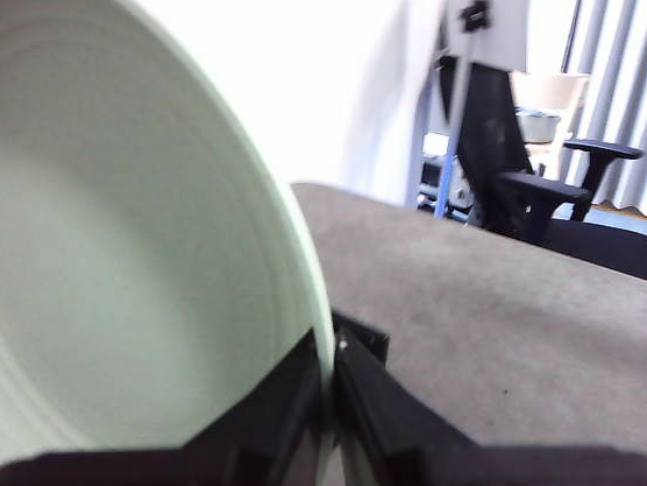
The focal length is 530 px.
Of the pale green plate at x=111, y=273 and pixel x=381, y=146, the one farther from the camera is pixel x=381, y=146.
The vector from the pale green plate at x=111, y=273 to pixel x=50, y=149 has a length of 4 centimetres.
The distance between the lens and pixel x=456, y=287 is 74 centimetres.
In the real scene, pixel x=63, y=219 and pixel x=86, y=392 are separated by 6 centimetres, point to point.
The distance between the lens and pixel x=505, y=206 is 154 centimetres.
The z-distance from the camera to pixel x=63, y=219 is 17 centimetres.
